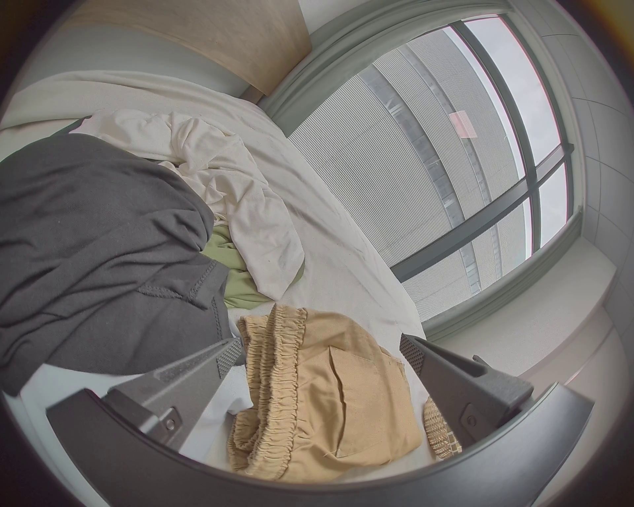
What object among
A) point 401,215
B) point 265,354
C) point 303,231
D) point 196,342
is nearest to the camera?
point 196,342

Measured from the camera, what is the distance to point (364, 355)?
0.23 meters

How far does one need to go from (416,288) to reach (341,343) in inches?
67.01

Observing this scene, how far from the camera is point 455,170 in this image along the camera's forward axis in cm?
94.8

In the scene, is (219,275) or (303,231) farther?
(303,231)

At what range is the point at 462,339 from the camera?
1.37 m

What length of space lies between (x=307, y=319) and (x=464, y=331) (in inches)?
86.39

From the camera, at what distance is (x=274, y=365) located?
0.386ft

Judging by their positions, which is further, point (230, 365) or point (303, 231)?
point (303, 231)

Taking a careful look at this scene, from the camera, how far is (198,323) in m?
0.10

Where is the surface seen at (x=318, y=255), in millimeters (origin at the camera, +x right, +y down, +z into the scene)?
(4, 5, 373)

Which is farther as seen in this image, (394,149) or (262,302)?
(394,149)

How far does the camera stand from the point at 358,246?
0.73 m

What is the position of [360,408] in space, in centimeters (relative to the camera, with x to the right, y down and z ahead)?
(4.6, 16.4, 13.9)

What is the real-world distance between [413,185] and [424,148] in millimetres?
273

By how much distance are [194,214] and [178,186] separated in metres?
0.03

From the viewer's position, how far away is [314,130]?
94.5cm

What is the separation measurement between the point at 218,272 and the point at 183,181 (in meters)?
0.09

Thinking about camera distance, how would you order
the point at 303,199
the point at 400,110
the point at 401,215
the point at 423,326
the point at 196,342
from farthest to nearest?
1. the point at 423,326
2. the point at 401,215
3. the point at 400,110
4. the point at 303,199
5. the point at 196,342

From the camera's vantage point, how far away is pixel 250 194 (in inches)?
8.06

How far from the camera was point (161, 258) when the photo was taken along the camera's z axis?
0.09 metres

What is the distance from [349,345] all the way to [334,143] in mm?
1131

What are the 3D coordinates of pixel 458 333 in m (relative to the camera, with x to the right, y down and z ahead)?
(1.570, 0.885, 1.435)
